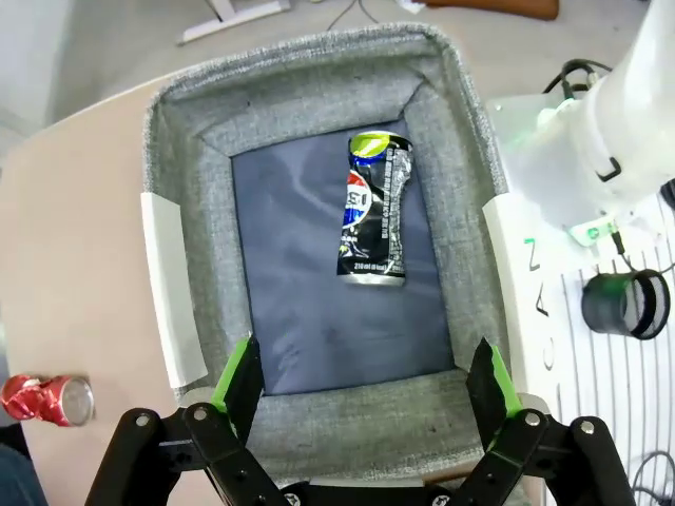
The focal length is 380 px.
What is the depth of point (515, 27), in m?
1.246
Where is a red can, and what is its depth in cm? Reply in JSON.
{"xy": [46, 400], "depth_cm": 28.8}
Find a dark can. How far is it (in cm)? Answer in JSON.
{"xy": [372, 207], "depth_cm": 27.2}
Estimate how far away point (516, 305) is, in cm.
21.0
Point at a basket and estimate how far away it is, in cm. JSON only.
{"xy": [316, 64], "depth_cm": 25.1}
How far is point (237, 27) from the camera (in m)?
1.326
